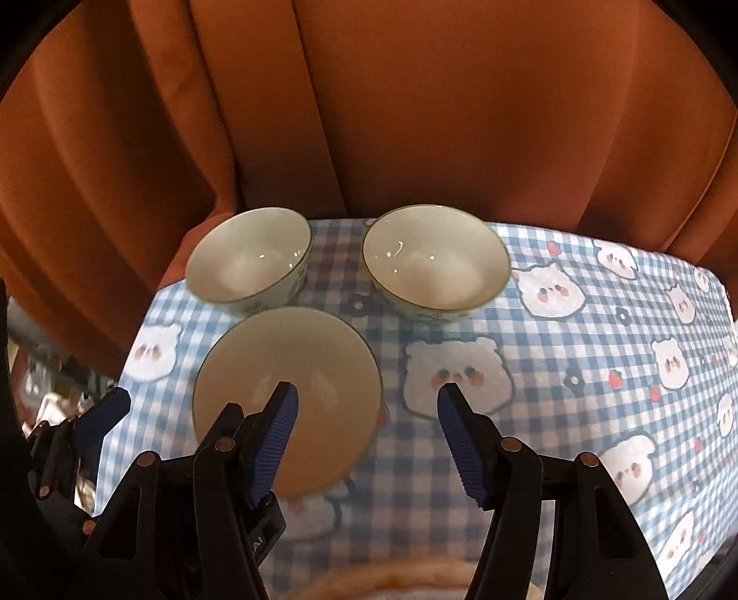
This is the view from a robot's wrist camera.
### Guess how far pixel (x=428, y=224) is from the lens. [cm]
Roughly 26.1 centimeters.

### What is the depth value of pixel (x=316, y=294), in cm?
Approximately 29.4 centimeters.

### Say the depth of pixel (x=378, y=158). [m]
Pixel (x=378, y=158) sits about 0.281 meters away.

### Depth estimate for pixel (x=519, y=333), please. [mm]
It's 256 millimeters away.

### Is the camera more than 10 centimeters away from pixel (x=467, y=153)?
yes

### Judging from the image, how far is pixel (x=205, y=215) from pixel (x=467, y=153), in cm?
About 40.8 centimeters apart.

